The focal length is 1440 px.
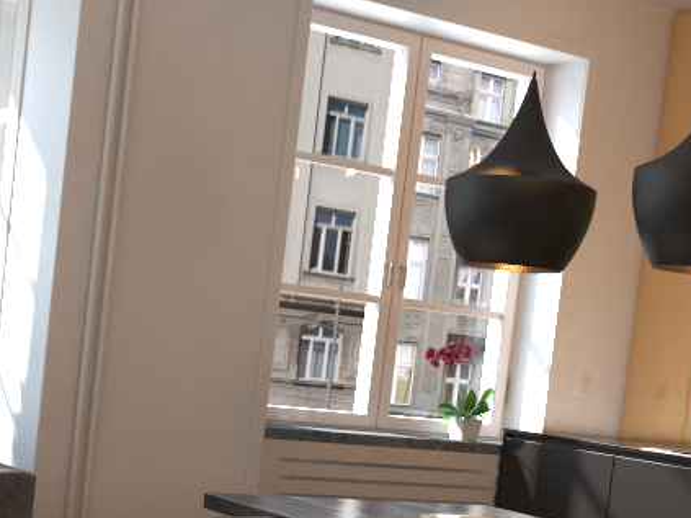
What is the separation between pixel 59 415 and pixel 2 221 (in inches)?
33.9

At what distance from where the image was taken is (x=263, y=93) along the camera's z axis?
18.2ft

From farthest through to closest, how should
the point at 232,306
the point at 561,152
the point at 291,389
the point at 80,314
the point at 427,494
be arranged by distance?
the point at 291,389, the point at 561,152, the point at 427,494, the point at 232,306, the point at 80,314

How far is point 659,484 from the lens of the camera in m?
5.50

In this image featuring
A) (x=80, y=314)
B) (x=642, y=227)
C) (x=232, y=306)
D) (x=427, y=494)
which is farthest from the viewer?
(x=427, y=494)

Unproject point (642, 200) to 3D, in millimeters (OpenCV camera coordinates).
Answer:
(685, -129, 3482)

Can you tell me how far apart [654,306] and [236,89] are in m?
2.26

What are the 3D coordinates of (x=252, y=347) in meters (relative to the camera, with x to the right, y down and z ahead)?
(-0.35, 0.34, 5.52)

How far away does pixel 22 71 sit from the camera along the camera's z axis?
546 cm

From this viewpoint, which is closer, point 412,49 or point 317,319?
point 412,49

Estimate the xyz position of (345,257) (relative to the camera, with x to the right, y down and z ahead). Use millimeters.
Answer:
(-22, -31, 54219)

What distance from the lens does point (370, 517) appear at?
13.2 ft

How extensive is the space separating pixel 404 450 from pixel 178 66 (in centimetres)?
181

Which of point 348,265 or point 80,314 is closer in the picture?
point 80,314

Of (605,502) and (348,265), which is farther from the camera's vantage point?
(348,265)

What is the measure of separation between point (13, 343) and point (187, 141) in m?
0.98

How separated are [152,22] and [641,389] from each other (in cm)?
279

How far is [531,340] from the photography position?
21.3ft

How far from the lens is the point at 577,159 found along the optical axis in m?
6.44

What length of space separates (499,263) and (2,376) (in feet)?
6.79

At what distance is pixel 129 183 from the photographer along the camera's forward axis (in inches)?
205

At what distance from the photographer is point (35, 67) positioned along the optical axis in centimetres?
538

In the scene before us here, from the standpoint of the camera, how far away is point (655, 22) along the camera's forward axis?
6711mm
